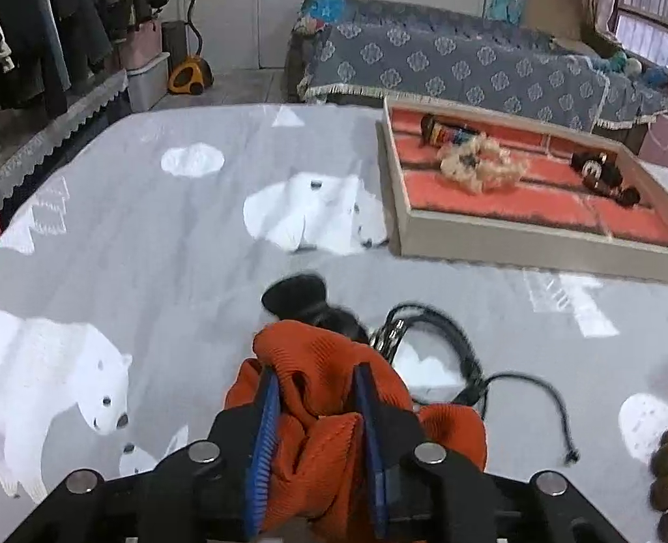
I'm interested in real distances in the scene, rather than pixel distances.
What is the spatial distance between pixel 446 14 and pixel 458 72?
1840 millimetres

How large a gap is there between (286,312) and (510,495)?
0.137m

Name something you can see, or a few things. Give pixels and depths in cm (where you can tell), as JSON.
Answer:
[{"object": "black hair tie", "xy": [296, 296]}, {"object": "bed", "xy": [446, 53], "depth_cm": 134.5}, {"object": "orange scrunchie", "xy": [322, 450], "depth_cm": 9.2}, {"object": "cream scrunchie", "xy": [479, 165], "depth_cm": 33.4}, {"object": "wooden tray", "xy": [556, 250], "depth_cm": 25.5}, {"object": "grey bear-print cloth", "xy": [119, 227], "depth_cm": 26.6}]

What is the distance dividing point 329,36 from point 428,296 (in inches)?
53.93

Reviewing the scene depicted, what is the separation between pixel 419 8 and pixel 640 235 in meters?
3.151

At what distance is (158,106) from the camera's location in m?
2.533

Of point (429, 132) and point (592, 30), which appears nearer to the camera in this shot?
point (429, 132)

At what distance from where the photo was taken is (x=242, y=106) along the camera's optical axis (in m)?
0.455

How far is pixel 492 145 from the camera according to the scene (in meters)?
0.361

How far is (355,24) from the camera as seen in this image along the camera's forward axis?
1.300m

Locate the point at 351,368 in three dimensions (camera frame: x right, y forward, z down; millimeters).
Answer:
(5, 117, 29)

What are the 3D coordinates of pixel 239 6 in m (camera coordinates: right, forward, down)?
(-0.759, 2.774, -2.222)

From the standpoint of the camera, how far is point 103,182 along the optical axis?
0.308 m

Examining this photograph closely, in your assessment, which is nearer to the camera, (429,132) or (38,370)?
(38,370)

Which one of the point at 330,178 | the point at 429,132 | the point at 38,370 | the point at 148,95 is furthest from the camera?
the point at 148,95

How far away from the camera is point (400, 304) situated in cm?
22.5

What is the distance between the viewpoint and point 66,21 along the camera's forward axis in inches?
44.38

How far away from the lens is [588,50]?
2468mm
